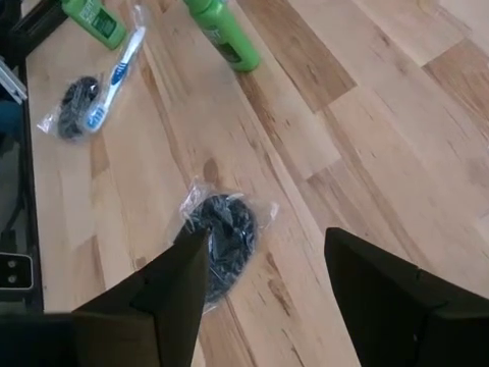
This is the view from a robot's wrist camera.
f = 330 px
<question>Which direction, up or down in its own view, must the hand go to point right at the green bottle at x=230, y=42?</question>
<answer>Up</answer>
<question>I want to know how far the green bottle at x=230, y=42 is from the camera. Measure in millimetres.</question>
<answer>300 millimetres</answer>
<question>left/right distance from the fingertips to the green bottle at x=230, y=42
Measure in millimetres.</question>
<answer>Left: 20 millimetres</answer>
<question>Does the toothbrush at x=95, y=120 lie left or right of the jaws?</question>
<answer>Left</answer>
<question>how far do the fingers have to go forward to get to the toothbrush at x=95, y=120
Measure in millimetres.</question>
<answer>320 millimetres</answer>
